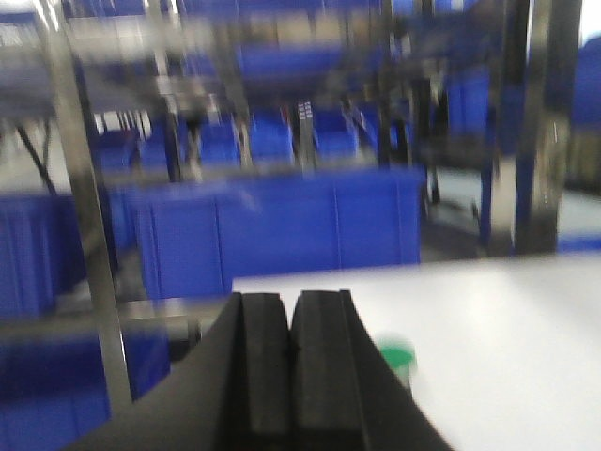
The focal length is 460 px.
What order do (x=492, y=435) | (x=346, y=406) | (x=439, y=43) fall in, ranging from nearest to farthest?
(x=346, y=406) → (x=492, y=435) → (x=439, y=43)

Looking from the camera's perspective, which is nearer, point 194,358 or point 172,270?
point 194,358

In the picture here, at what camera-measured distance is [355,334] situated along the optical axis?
0.305 feet

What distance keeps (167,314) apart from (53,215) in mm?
240

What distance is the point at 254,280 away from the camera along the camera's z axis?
72.0 centimetres

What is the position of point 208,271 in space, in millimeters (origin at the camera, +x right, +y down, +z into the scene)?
(-125, 101, 714)

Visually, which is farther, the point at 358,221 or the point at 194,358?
the point at 358,221

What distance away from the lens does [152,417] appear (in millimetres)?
68

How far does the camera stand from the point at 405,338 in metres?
0.512

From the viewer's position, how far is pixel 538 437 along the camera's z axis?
370 millimetres

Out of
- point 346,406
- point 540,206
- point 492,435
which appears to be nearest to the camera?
point 346,406

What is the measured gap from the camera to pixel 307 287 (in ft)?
2.156

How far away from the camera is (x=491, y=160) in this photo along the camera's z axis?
736 millimetres

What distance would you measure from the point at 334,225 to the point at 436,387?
1.069ft

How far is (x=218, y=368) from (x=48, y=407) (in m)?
1.006

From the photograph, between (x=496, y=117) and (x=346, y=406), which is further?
(x=496, y=117)

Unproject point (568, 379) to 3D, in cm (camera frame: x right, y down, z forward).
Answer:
(25.7, 16.1, 43.3)

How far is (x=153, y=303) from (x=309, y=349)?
26.85 inches

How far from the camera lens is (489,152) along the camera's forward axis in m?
0.743

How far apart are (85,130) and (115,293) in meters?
0.248

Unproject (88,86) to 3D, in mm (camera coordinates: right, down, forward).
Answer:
(-295, -173, 687)

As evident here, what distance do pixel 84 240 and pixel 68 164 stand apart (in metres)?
0.113

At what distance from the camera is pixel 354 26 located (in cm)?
65.7
